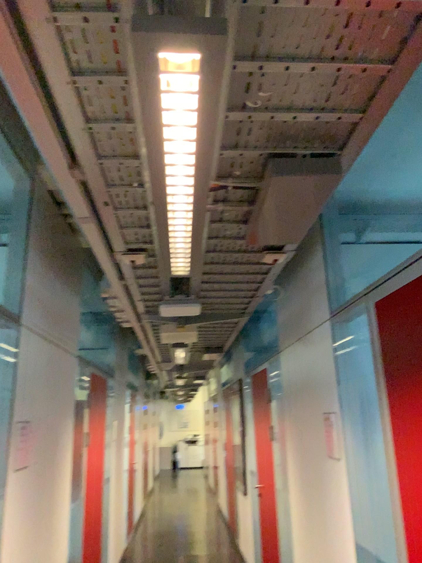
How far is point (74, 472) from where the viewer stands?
319 cm

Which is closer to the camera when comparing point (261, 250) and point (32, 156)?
point (261, 250)

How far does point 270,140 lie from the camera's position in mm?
1143

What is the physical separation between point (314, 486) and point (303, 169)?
84.5 inches

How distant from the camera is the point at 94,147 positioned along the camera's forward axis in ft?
3.73

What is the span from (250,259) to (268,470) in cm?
288

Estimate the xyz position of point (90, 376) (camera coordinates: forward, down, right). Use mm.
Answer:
(3791, 811, -968)

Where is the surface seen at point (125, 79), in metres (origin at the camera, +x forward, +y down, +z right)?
(0.93, -0.39, -0.17)

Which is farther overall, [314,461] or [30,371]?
[314,461]

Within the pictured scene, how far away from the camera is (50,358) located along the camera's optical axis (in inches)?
102

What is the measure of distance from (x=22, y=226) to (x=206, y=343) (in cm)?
179

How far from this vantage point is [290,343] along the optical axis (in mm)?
3256

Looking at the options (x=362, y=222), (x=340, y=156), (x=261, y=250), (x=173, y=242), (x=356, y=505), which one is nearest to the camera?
(x=340, y=156)

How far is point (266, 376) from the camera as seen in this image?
4281 millimetres

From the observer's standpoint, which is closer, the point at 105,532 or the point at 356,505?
the point at 356,505

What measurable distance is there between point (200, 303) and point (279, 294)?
3.04ft

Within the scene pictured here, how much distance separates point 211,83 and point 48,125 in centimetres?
46

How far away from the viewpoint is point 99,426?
13.4 feet

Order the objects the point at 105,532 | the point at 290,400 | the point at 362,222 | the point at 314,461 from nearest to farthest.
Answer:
the point at 362,222
the point at 314,461
the point at 290,400
the point at 105,532

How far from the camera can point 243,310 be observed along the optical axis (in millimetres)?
2938

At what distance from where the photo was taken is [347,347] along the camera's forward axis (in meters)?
2.22

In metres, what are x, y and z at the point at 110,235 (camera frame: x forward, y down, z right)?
(1.72, -0.15, -0.37)

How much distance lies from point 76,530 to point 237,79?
328cm
